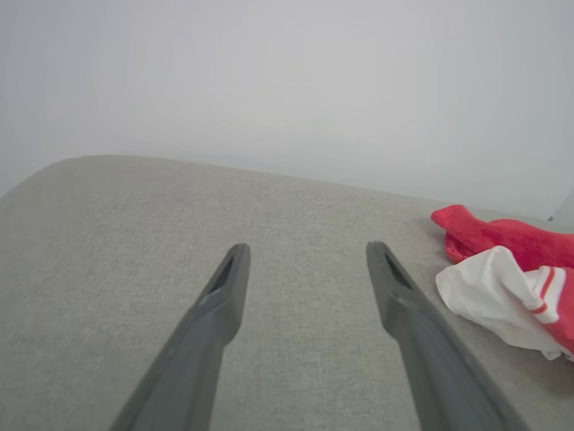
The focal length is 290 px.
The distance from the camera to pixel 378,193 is 381 millimeters.
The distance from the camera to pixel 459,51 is 431 millimeters.
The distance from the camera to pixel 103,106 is 455 millimeters.
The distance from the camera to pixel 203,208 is 317 millimeters.
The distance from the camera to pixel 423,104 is 481 millimeters.
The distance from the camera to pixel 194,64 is 427 millimeters.
